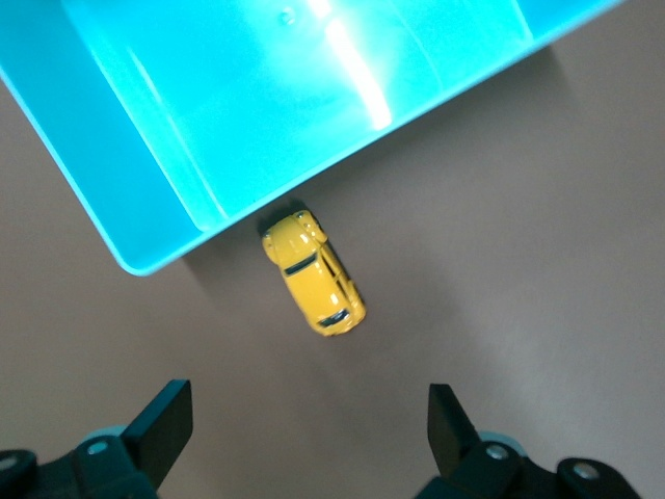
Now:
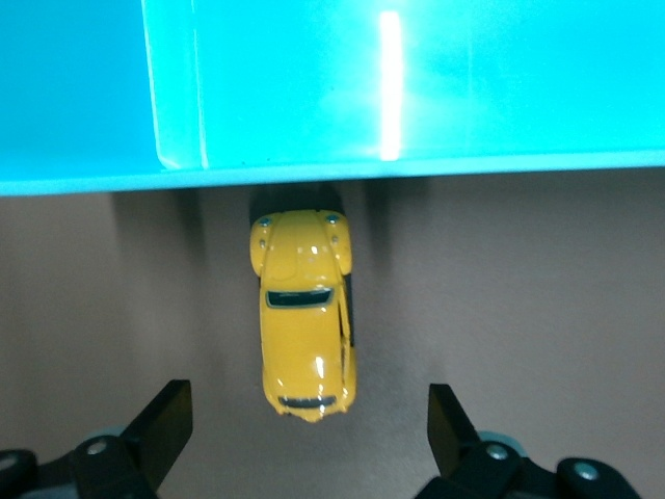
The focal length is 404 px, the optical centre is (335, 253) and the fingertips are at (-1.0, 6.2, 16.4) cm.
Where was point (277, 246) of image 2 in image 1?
[278, 244]
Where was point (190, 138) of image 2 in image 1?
[208, 208]
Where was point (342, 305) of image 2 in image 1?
[326, 257]
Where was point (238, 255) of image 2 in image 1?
[261, 259]
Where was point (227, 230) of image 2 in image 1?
[249, 249]
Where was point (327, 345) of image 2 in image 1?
[327, 283]
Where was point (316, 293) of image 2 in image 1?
[308, 258]
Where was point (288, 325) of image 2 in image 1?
[301, 281]
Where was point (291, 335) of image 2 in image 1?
[306, 286]
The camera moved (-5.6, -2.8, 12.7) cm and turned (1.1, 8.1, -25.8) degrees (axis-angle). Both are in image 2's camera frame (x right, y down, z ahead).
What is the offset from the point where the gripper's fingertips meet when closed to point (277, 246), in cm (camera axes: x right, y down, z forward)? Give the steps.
Same point in image 1: (278, 244)
Lens distortion: small
Without the rotation = (278, 244) rotated by (-1.1, -8.1, 25.8) degrees = (228, 214)
Parallax in x = 228 − 277 = -49 px
Pixels from centre = 228 − 335 = -107 px
Depth = (focal length × move right − pixels from centre × move ahead) / parallax = (404 × (-5.6) − (-107) × 12.7) / (-49) = (-2262.4 − (-1358.9)) / (-49) = -903.5 / (-49) = 18.4 cm
Right of the camera = (x − centre x) × depth / focal length = (277 − 335) × 18.4 / 404 = -2.6 cm
Down from the camera = (y − centre y) × depth / focal length = (246 − 253) × 18.4 / 404 = -0.3 cm
From the fingertips = (right, down, depth) − fingertips = (-2.6, -0.3, 18.4) − (-1.0, 6.2, 16.4) = (-1.6, -6.5, 2.0) cm
Between the fingers? no
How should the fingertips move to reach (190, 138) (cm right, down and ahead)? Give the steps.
Same point in image 1: (208, 208)
Lens distortion: small
Without the rotation = (208, 208) rotated by (-1.1, -8.1, 25.8) degrees = (177, 147)
Parallax in x = 177 − 190 = -13 px
Pixels from centre = 177 − 335 = -158 px
Depth = (focal length × move right − pixels from centre × move ahead) / parallax = (404 × (-5.6) − (-158) × 12.7) / (-13) = (-2262.4 − (-2006.6)) / (-13) = -255.8 / (-13) = 19.7 cm
Right of the camera = (x − centre x) × depth / focal length = (190 − 335) × 19.7 / 404 = -7.1 cm
Down from the camera = (y − centre y) × depth / focal length = (138 − 253) × 19.7 / 404 = -5.6 cm
From the fingertips = (right, down, depth) − fingertips = (-7.1, -5.6, 19.7) − (-1.0, 6.2, 16.4) = (-6.1, -11.8, 3.3) cm
Between the fingers? no
